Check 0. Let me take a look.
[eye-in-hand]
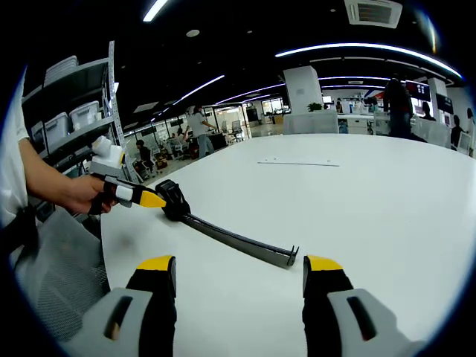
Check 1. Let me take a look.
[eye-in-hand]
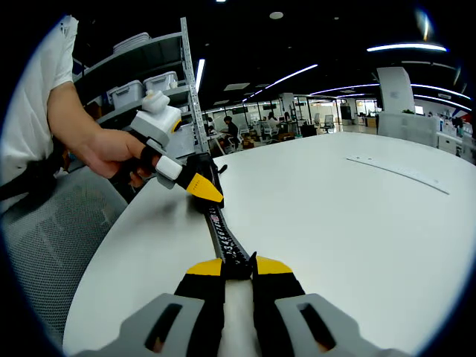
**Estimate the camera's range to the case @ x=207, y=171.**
Its depth is about 23.2 cm.

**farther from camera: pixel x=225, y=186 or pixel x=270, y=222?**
Pixel x=225, y=186 is farther.

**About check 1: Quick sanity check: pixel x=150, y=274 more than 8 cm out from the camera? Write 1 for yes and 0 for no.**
1

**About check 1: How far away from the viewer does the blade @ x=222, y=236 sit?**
It's about 14.8 cm away.

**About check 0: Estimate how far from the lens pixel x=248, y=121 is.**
Roughly 522.6 cm from the viewpoint.

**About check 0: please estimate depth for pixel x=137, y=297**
Pixel x=137, y=297 sits about 6.6 cm away.

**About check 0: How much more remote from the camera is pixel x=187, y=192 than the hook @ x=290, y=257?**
30.2 cm farther.

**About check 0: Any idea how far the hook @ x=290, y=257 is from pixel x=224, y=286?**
My estimate is 8.8 cm.

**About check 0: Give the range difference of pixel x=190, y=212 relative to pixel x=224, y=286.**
Just about 17.6 cm.

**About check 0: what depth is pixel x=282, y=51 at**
Roughly 278.1 cm from the viewpoint.

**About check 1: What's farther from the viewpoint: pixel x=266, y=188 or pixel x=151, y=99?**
Pixel x=266, y=188, by depth.

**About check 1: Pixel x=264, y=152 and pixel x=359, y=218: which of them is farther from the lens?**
Looks like pixel x=264, y=152.

